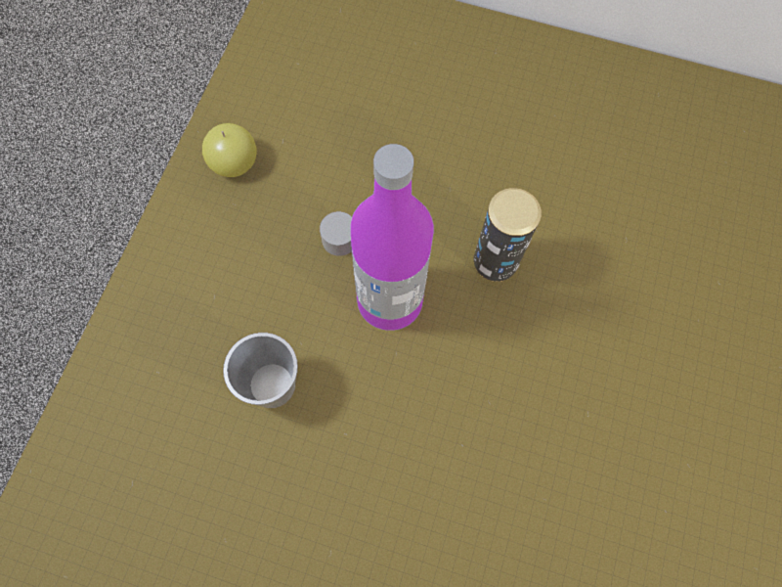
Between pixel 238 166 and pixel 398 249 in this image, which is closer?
pixel 398 249

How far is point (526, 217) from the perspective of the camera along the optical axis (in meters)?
0.69

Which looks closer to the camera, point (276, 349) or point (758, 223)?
point (276, 349)

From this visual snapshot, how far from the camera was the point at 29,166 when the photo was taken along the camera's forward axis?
5.935 ft

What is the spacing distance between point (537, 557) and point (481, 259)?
319mm

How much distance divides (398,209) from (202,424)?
0.35 metres

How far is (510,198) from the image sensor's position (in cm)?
69.8

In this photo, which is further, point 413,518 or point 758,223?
point 758,223

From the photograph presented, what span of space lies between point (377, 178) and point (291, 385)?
0.859 ft

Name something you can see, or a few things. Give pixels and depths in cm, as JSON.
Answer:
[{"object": "bottle", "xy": [391, 244], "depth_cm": 59.4}, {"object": "can", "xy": [506, 234], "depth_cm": 69.0}]

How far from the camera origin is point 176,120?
6.114ft

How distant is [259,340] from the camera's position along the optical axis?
0.71 meters

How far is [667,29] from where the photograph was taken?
2.962 feet

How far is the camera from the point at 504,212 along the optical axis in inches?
27.24

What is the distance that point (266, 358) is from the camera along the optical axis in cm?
75.3

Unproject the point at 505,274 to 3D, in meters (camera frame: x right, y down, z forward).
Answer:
(0.131, -0.022, 0.787)

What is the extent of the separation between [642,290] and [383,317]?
311 mm

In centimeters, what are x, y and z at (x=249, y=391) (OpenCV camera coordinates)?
(-15.3, 10.7, 74.8)
